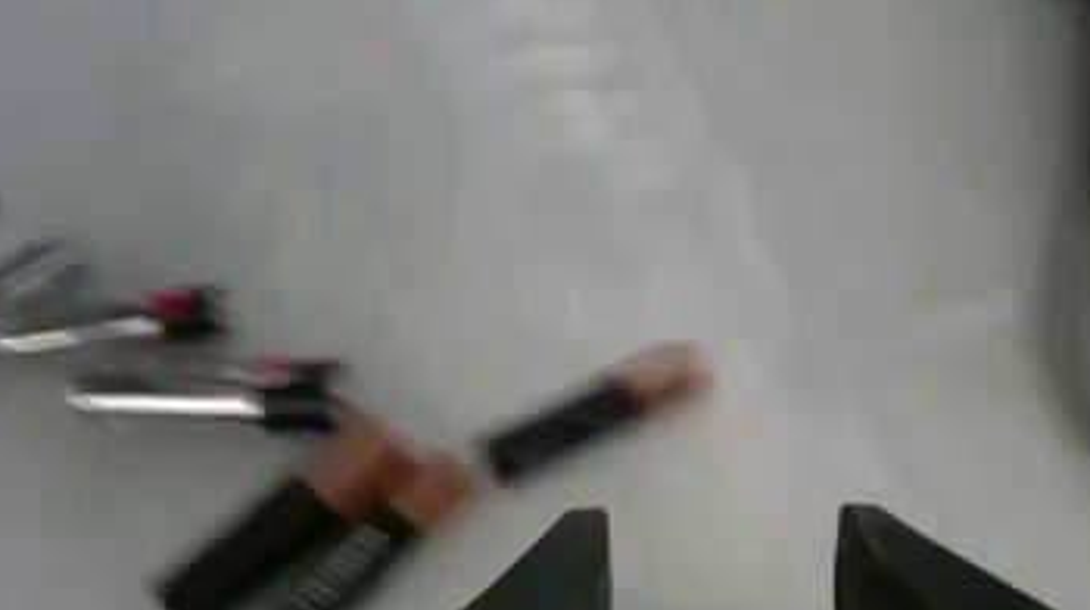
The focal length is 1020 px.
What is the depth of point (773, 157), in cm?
19.8
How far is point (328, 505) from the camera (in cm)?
17.0
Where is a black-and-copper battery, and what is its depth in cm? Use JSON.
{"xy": [344, 571], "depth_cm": 17.2}
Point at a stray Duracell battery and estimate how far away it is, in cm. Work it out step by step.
Location: (661, 375)
Edge pixels: (491, 462), (700, 358)
Size in the image = √((700 - 491)² + (462 - 358)²) = 233 px
Physical size ≈ 4.2 cm
Distance = focal length · physical size / size in the image = 1020 · 4.2 / 233 = 18.4 cm
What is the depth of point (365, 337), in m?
0.19
